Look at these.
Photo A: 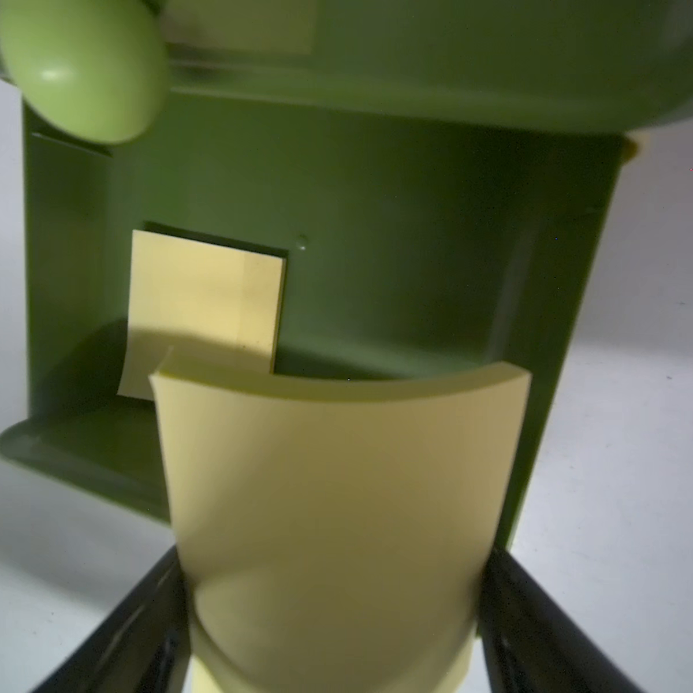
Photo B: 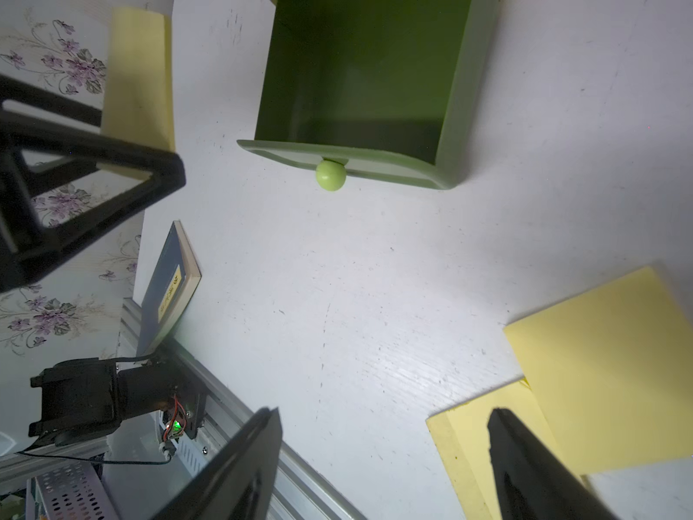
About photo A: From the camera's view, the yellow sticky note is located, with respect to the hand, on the left.
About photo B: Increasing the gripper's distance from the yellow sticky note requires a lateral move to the left.
